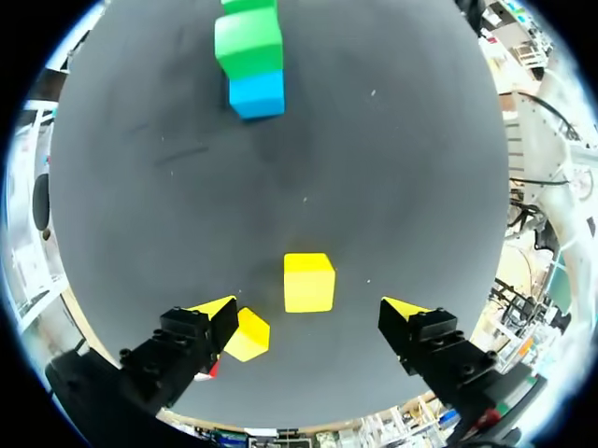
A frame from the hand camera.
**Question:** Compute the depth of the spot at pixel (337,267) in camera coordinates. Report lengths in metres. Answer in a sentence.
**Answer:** The spot at pixel (337,267) sits about 0.148 metres away.

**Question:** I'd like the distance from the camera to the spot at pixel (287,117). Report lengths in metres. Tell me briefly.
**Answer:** Depth: 0.117 metres.

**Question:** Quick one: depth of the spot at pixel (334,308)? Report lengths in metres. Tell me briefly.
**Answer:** Maybe 0.159 metres.

